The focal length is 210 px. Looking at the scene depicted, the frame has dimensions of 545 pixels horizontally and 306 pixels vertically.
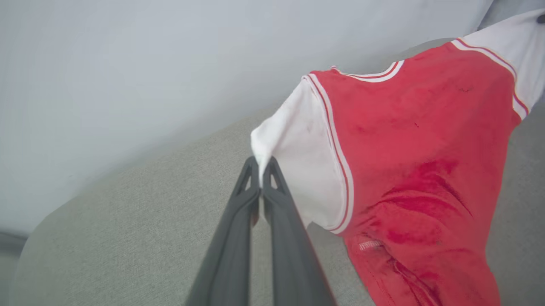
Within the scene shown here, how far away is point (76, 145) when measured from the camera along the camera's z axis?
1.459 ft

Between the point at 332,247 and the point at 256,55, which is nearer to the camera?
the point at 332,247

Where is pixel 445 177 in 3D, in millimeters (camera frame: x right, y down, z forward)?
(207, 36, 243)

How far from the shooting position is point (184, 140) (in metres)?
0.566

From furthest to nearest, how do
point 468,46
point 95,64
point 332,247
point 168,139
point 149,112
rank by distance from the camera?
1. point 168,139
2. point 149,112
3. point 95,64
4. point 468,46
5. point 332,247

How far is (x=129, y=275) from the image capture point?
10.27 inches

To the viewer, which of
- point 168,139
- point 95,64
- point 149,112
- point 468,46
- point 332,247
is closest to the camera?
point 332,247

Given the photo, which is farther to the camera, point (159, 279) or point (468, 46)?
point (468, 46)

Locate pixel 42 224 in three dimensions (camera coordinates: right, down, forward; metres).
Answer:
(-0.419, 0.143, 0.358)

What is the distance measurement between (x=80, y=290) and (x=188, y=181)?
196mm

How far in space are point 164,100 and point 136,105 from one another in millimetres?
56

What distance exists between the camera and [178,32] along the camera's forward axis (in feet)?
1.291

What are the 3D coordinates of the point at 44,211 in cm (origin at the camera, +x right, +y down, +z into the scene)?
(-59.7, 17.1, 51.9)

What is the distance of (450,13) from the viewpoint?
71.7cm

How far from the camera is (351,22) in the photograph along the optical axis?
21.87 inches

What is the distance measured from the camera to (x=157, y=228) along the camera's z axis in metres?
0.295

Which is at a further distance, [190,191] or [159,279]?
[190,191]

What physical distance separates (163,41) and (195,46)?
60 mm

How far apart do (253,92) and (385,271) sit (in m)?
0.477

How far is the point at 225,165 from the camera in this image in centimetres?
35.0

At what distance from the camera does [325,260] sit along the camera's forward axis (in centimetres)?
24.1

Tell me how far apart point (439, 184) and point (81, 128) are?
634 mm

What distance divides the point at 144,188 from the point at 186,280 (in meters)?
0.176
